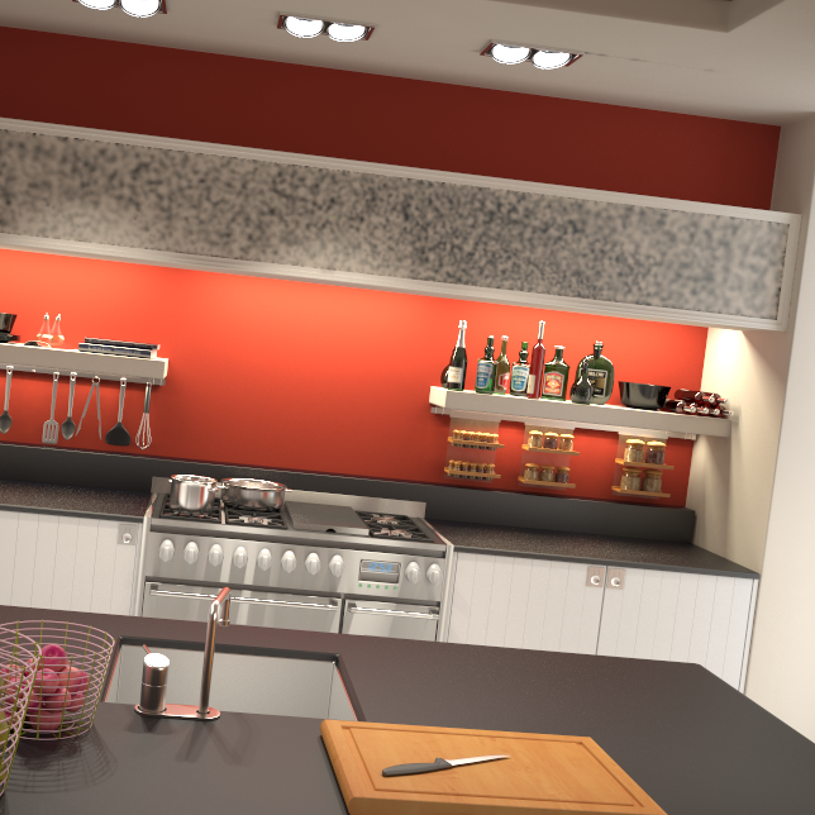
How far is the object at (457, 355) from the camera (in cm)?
526.2
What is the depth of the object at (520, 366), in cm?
543.3
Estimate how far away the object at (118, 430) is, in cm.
540.1
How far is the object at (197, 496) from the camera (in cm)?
483.8
